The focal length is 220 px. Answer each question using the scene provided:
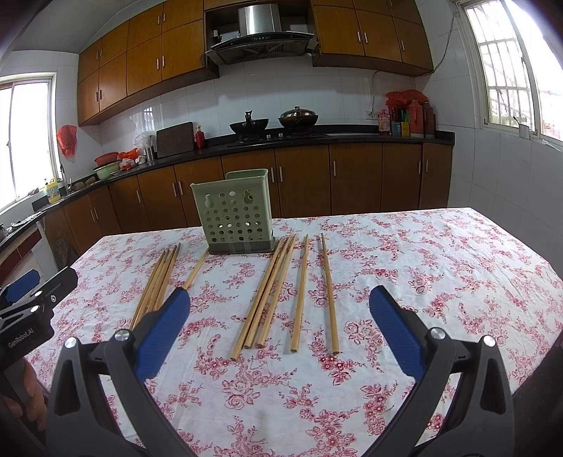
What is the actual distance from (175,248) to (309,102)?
1.822 metres

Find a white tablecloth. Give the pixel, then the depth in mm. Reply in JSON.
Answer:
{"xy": [440, 274], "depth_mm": 271}

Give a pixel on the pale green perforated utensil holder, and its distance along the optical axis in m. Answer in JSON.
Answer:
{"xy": [234, 214], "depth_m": 0.364}

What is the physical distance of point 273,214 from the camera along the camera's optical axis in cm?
159.0

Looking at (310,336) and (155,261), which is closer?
(310,336)

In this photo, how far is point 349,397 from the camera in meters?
0.146

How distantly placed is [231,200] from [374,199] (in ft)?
4.739

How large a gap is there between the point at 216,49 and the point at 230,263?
166.4 centimetres

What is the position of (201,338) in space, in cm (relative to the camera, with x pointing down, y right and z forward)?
(13.1, -9.5, 22.4)

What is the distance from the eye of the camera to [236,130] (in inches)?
60.14

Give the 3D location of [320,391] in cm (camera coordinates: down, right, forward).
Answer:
(15.1, 3.7, 15.7)

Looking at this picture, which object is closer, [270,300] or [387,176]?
[270,300]

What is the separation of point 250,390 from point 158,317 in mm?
146

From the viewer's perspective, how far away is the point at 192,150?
1.815 m

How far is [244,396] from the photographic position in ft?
0.518

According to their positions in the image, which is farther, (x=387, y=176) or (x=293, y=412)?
(x=387, y=176)

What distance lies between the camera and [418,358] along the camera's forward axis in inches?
2.27

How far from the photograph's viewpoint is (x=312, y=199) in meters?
1.541

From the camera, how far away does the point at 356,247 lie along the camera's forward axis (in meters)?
0.380
